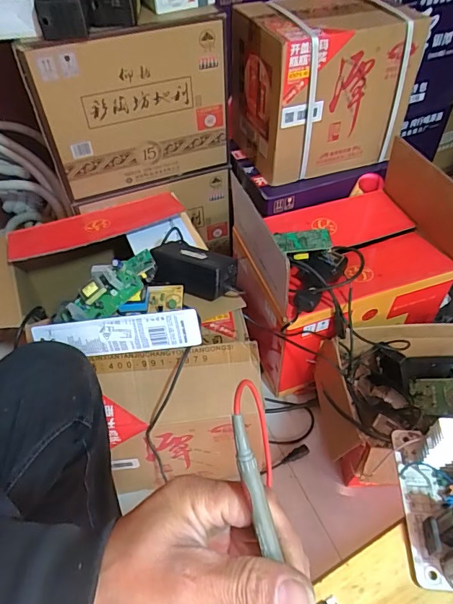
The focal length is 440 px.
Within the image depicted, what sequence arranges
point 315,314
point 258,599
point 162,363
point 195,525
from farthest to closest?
1. point 315,314
2. point 162,363
3. point 195,525
4. point 258,599

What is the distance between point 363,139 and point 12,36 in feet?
2.273

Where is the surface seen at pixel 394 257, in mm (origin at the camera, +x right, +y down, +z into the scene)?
(346, -91, 900)

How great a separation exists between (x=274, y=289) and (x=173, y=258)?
7.37 inches

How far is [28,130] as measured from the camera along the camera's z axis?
1213 millimetres

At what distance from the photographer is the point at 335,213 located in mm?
986

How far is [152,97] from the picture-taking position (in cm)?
88.7

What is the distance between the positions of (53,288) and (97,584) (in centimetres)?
92.2

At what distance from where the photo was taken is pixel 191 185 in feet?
3.490

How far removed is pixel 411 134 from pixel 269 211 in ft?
1.877

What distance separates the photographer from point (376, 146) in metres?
0.975

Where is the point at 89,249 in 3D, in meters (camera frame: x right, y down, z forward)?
(-0.285, -0.109, 0.915)

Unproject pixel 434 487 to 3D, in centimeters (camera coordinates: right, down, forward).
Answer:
(15.5, 13.9, 32.1)

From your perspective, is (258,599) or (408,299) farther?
(408,299)

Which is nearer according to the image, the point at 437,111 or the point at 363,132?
the point at 363,132

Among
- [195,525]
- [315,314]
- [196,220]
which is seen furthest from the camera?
[196,220]

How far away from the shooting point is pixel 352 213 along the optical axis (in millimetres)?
988

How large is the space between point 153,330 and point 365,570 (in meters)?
0.402

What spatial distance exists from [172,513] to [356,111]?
89.3 cm

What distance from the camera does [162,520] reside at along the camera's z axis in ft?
0.744

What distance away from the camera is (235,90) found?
984mm

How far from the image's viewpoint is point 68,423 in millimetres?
533

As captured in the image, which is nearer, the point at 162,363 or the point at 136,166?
the point at 162,363
